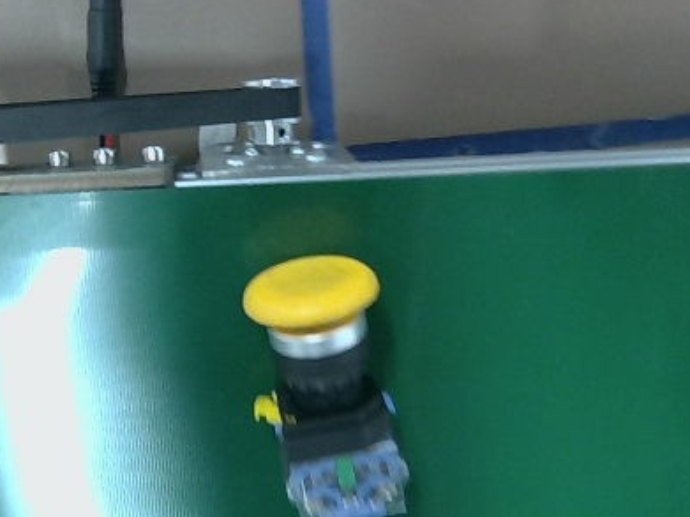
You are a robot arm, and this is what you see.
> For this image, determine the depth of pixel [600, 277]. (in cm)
Around 27.1 centimeters.
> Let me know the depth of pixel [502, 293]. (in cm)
Around 26.8 centimeters.
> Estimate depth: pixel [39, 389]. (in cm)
Around 25.5 centimeters.
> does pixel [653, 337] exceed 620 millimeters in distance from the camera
No.
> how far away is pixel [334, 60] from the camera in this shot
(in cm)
Around 31.0 centimeters.
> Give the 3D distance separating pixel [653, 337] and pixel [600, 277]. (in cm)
Around 2.9 centimeters.
